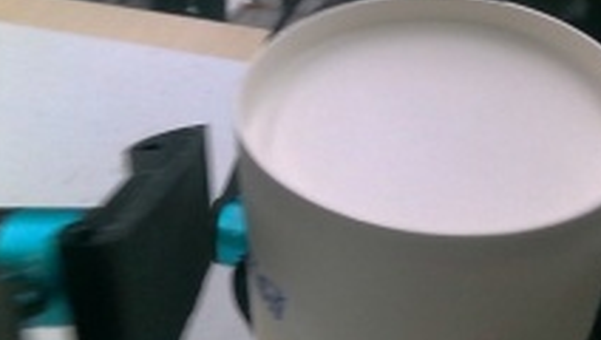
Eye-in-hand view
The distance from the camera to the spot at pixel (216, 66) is 19.2 inches.
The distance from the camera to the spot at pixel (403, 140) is 3.1 inches.
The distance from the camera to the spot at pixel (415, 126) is 3.2 inches.
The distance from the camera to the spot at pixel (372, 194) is 2.9 inches.
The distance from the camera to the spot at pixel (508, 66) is 3.5 inches.
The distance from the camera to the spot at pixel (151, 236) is 3.2 inches.
